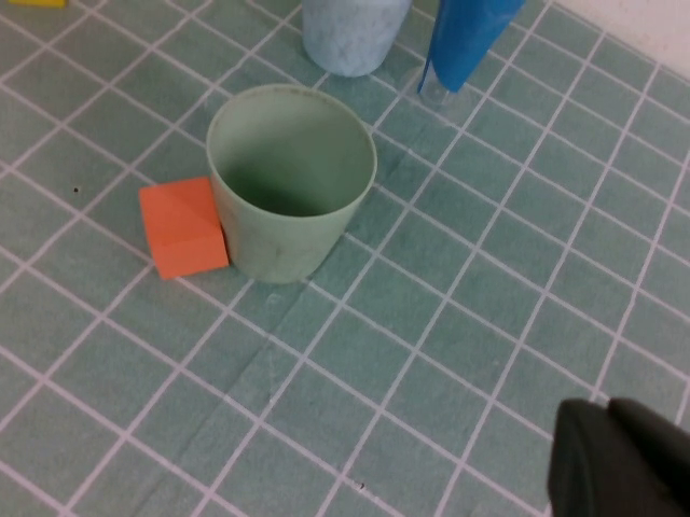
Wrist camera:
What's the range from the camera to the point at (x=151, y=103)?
Roughly 40.6 centimeters.

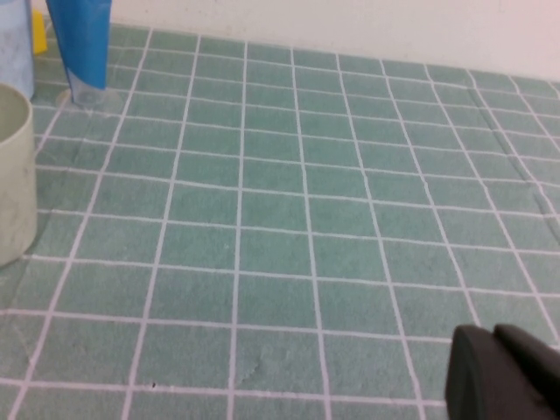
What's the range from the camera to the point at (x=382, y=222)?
Roughly 38.7 centimeters.

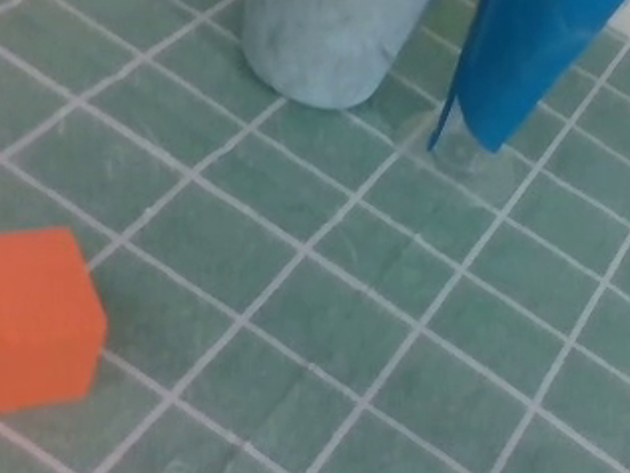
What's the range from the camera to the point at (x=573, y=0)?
Roughly 41.1 centimeters.

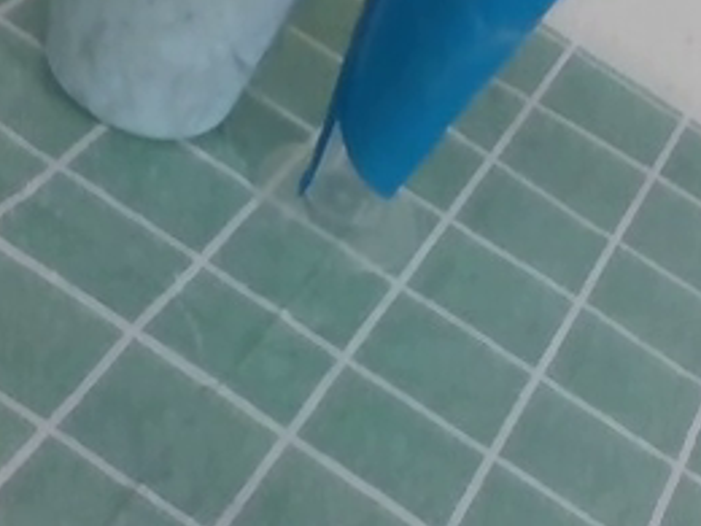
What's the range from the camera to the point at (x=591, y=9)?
Roughly 61.9 centimeters.

